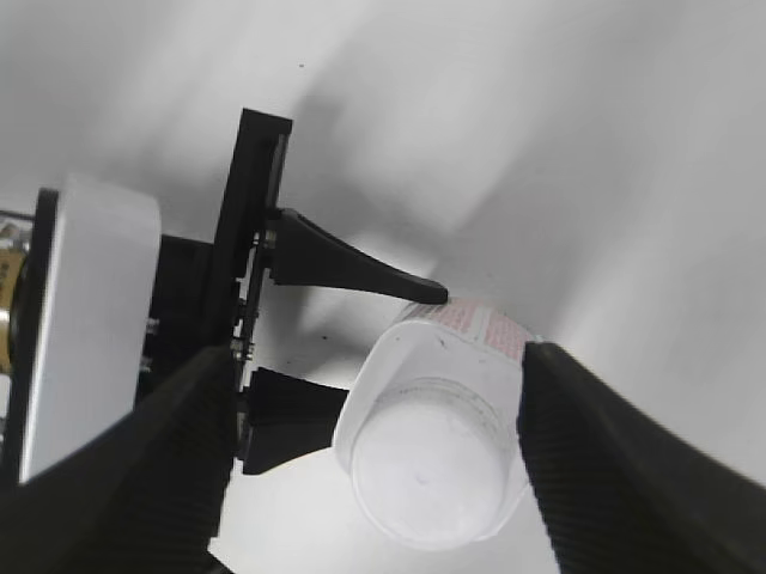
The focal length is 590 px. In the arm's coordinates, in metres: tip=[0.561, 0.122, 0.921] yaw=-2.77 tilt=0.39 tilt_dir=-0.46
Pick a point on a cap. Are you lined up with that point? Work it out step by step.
Cap: at (425, 472)
Going straight down, the gripper lands at: (423, 330)
Error right in the image ≈ 0.007 m
Error up in the image ≈ -0.027 m
Image right, in the arm's axes = (cos(yaw), sin(yaw)) = (cos(-2.77), sin(-2.77)) = (-0.932, -0.363)
Image up, in the arm's axes = (-sin(yaw), cos(yaw)) = (0.363, -0.932)
Move = error right × image right + error up × image up = 0.007 × (-0.932, -0.363) + (-0.027) × (0.363, -0.932) = (-0.016, 0.023) m
Goal = tip + move = (0.561, 0.122) + (-0.016, 0.023) = (0.545, 0.145) m
Distance to move = √((-0.016)² + 0.023²) = 0.028 m
Lined up (within 0.02 m)? 0.028 ≥ 0.02, so no
